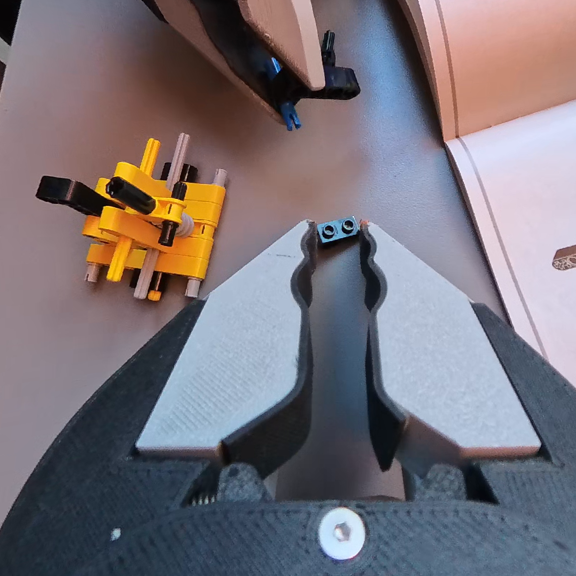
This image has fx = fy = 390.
Estimate the camera's range to the surface at (73,73). [mm]
Close to 221 mm.
Estimate the camera's range to the surface at (410,166). [mm]
Close to 151 mm.
Estimate the camera's range to the surface at (504,529). [mm]
Close to 49 mm.
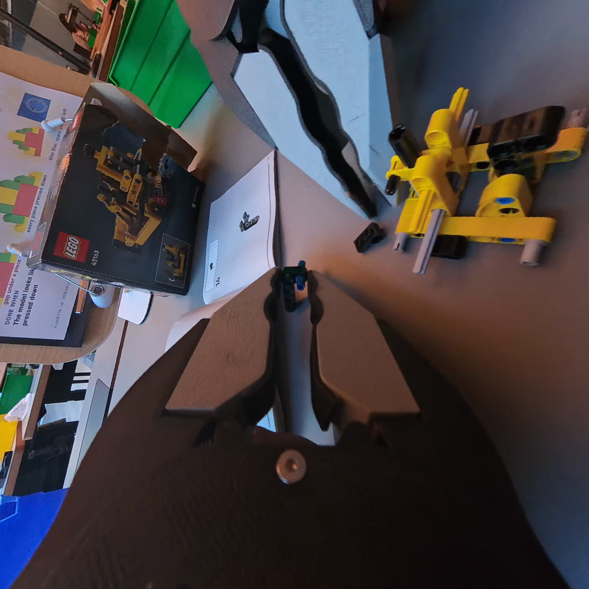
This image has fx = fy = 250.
Estimate the camera's range to the surface at (28,480). [mm]
Close to 1297 mm.
Estimate the camera's range to the surface at (49,22). [mm]
Close to 3983 mm.
Estimate the camera's range to the surface at (253,9). [mm]
Close to 111 mm.
